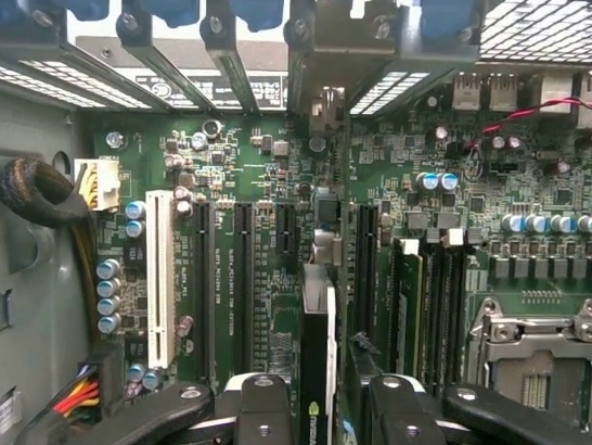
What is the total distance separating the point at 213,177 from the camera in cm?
21.4

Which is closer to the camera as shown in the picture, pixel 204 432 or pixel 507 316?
pixel 204 432

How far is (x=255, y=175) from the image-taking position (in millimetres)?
214

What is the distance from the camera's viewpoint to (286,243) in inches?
8.37

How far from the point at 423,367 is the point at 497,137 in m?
0.123

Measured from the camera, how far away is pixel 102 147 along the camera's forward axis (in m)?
0.211

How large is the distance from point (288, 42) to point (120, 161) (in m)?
0.138

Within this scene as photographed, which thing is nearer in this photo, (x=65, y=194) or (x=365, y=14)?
(x=365, y=14)

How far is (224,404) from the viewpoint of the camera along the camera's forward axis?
101 mm

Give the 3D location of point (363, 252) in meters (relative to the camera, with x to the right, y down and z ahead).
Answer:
(0.034, 0.015, 0.212)

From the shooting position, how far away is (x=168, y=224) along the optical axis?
206 mm

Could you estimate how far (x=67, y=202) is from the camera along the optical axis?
0.168 meters

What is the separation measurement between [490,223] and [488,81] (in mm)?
70

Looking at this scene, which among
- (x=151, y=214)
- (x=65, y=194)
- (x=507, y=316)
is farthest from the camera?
(x=507, y=316)

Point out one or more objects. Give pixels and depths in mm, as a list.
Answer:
- green motherboard (281,200): 216 mm
- processor socket (540,346): 221 mm
- gpu (318,374): 146 mm

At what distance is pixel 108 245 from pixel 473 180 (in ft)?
0.615

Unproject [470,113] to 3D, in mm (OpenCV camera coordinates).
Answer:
(87, -54, 210)

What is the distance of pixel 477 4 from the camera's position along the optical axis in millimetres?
98
